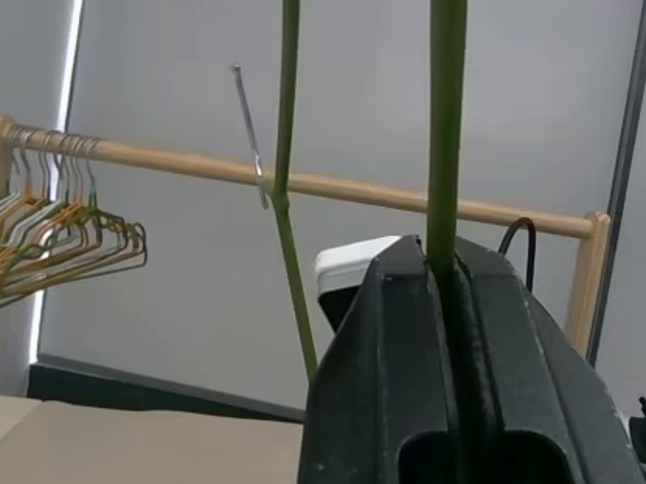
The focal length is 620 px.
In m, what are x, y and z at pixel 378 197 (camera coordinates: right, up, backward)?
(0.069, 0.055, -0.753)

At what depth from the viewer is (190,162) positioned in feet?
2.501

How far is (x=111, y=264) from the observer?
845 millimetres

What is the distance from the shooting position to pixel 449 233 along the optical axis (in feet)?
0.272

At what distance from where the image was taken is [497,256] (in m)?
0.080

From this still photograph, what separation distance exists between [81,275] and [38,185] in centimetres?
12.2

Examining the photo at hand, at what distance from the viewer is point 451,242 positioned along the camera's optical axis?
8.3 centimetres

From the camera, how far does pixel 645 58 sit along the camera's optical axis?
3.967 ft

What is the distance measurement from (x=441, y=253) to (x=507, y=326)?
1.7 centimetres

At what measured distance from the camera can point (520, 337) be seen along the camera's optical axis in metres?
0.067

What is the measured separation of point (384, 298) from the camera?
74mm

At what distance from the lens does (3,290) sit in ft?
2.184

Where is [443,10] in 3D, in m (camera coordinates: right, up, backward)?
(0.014, 0.026, -0.067)

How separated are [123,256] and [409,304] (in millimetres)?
839

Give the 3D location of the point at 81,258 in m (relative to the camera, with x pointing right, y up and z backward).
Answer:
(-0.305, -0.020, -0.802)
